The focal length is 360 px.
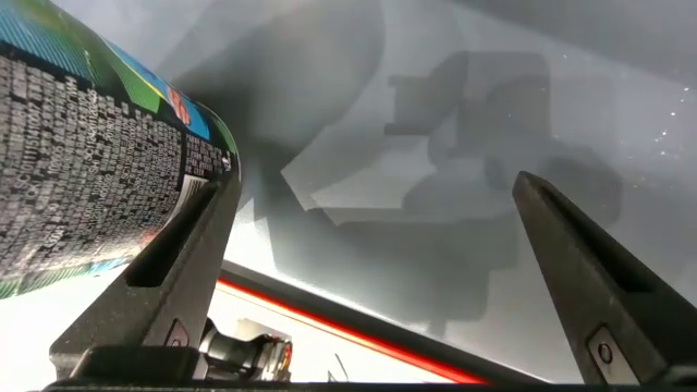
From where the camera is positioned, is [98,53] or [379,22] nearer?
[98,53]

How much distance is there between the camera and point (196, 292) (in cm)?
9.0

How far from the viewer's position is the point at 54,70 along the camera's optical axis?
66mm

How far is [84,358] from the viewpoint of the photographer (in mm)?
60

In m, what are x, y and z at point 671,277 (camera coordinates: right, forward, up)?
(0.134, 0.145, -0.032)

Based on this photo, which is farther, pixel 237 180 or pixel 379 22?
pixel 379 22

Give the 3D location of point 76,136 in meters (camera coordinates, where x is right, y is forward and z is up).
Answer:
(-0.054, 0.070, 0.012)

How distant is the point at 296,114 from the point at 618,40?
14.3cm

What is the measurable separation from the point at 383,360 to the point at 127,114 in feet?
0.417

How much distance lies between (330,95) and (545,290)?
12.0 centimetres

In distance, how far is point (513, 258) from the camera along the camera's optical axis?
0.146m

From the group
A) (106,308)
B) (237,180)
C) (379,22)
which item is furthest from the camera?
(379,22)

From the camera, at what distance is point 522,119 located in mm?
150

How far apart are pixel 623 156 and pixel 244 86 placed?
164mm

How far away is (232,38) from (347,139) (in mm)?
69

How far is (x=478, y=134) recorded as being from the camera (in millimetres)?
150

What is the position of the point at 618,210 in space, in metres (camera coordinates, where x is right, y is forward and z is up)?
(0.114, 0.147, -0.005)

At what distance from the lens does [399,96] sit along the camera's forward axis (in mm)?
151

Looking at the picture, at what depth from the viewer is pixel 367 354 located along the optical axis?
14.7 cm

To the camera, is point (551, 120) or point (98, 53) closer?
point (98, 53)

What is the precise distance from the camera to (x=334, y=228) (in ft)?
0.480

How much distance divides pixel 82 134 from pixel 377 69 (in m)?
0.113

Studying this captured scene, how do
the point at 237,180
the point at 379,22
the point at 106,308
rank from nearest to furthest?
the point at 106,308
the point at 237,180
the point at 379,22
